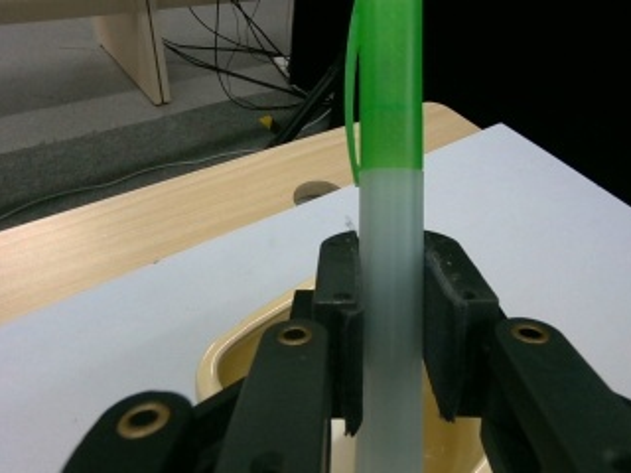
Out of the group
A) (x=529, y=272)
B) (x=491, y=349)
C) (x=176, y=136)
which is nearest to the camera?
(x=491, y=349)

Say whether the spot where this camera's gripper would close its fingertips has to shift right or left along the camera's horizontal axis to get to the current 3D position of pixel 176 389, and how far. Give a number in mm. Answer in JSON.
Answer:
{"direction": "left", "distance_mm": 94}

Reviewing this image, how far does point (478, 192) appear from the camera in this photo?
38.4 cm

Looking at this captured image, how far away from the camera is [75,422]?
221 mm

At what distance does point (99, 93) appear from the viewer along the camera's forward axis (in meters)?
1.679

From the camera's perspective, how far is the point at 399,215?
0.092m

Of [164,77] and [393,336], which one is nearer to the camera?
[393,336]

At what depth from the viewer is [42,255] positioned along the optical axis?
0.315m

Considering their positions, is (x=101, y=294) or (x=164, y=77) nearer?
(x=101, y=294)

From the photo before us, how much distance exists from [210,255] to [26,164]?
1365 millimetres

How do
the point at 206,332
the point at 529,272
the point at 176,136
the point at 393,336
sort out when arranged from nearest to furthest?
the point at 393,336 < the point at 206,332 < the point at 529,272 < the point at 176,136

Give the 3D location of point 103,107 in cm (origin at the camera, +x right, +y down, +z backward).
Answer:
(-76.8, -47.1, -162.2)

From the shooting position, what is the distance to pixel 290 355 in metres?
0.065

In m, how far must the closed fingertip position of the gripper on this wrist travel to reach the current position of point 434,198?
0.277

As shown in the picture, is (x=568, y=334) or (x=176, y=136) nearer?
(x=568, y=334)

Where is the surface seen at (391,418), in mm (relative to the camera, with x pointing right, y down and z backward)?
(16, 38, -88)

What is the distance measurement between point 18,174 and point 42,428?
138.8 centimetres

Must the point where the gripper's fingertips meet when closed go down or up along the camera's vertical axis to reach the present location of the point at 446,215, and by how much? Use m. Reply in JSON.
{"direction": "up", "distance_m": 0.025}

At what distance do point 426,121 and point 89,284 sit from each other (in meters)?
0.386

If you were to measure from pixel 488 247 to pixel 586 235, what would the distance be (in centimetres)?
10.1

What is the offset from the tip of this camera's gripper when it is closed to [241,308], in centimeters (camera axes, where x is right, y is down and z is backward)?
(-6.5, 3.8, -16.5)

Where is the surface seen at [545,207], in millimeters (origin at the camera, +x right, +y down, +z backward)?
(212, -26, -378)

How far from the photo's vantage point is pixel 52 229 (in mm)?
332

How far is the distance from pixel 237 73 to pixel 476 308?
1.960 metres

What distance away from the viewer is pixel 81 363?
9.54 inches

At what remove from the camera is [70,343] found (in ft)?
0.820

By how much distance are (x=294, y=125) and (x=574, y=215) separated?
1.154 meters
